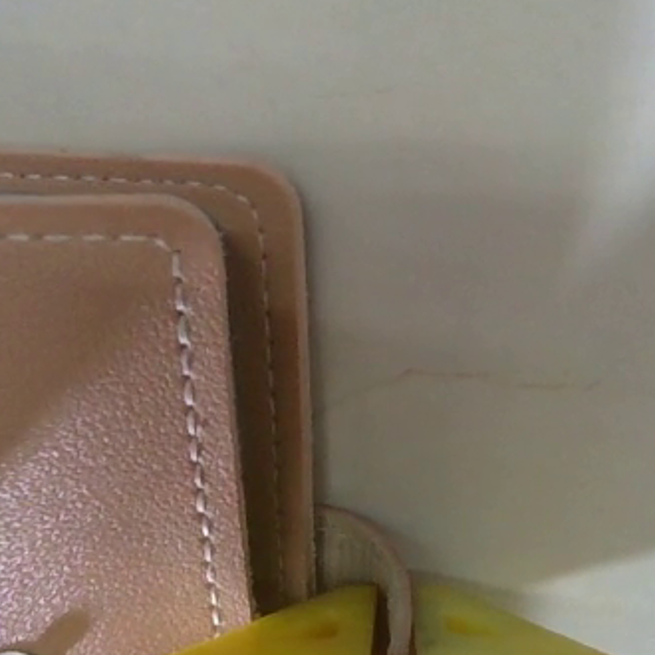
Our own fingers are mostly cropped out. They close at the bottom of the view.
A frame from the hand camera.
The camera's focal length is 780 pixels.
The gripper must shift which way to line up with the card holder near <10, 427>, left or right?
Left
